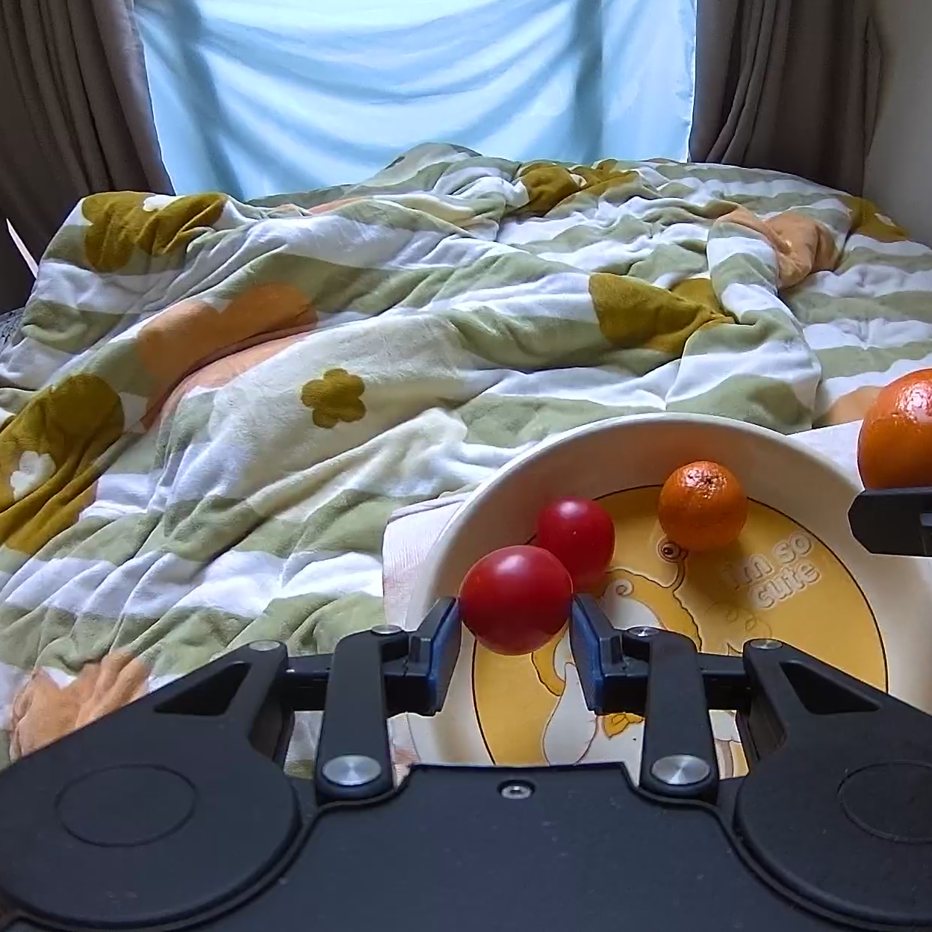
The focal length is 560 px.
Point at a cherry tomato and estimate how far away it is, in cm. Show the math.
Pixel: (514, 596)
Edge pixels: (474, 634), (559, 561)
Size in pixels = √((559 − 474)² + (634 − 561)²) = 112 px
Actual size ≈ 2.9 cm
Distance from the camera = focal length × actual size ÷ size in pixels = 560 × 2.9 ÷ 112 = 14.5 cm
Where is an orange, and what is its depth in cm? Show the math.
Pixel: (700, 502)
Edge pixels: (693, 462), (710, 549)
Size in pixels = √((710 − 693)² + (549 − 462)²) = 89 px
Actual size ≈ 3.3 cm
Distance from the camera = focal length × actual size ÷ size in pixels = 560 × 3.3 ÷ 89 = 20.8 cm
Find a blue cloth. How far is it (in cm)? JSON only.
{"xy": [290, 74], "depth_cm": 90.8}
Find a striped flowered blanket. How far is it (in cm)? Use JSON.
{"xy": [202, 424], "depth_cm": 50.4}
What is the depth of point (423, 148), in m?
0.963
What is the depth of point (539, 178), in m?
0.876
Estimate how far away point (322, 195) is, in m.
0.955
